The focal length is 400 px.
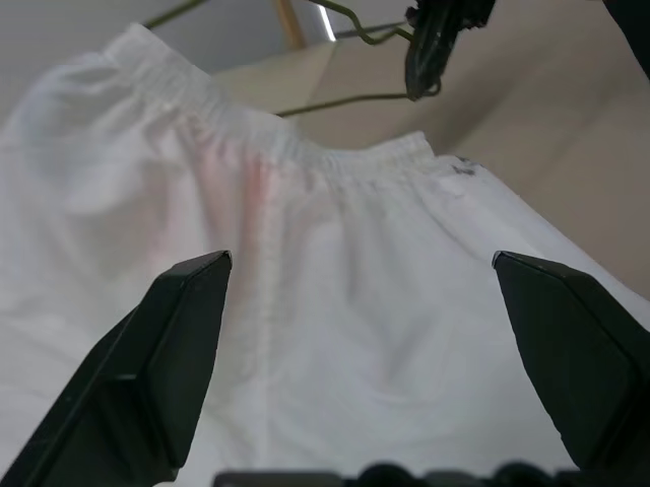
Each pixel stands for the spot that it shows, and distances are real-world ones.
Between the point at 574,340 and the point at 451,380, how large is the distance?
0.533 ft

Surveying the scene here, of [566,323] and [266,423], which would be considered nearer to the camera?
[566,323]

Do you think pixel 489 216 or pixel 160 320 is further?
pixel 489 216

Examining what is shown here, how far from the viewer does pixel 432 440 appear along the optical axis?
8.01 inches

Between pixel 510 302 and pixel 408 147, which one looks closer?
pixel 510 302

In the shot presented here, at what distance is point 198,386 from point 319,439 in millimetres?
162

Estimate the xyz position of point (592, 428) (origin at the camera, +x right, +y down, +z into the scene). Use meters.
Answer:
(0.047, 0.032, 0.069)

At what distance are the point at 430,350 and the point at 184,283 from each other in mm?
194

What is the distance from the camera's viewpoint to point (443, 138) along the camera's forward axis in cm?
40.4

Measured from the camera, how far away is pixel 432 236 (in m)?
0.296

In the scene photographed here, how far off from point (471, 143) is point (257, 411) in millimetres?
307

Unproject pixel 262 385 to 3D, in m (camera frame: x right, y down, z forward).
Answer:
(-0.040, 0.090, 0.256)

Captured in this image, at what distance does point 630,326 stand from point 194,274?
0.259ft

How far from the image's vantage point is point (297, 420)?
23.0 cm

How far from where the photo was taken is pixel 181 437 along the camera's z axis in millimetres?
70

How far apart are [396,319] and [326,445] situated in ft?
0.291

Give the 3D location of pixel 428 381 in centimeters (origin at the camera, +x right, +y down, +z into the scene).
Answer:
(5.8, 7.8, 22.6)

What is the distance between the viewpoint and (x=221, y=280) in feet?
0.311

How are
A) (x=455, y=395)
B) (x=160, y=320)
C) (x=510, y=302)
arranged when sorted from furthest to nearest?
(x=455, y=395) > (x=510, y=302) > (x=160, y=320)

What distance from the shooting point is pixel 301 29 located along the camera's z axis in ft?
2.538

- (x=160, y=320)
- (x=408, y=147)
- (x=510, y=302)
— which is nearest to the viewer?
(x=160, y=320)

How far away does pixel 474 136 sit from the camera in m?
0.393

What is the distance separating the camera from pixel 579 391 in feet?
0.238
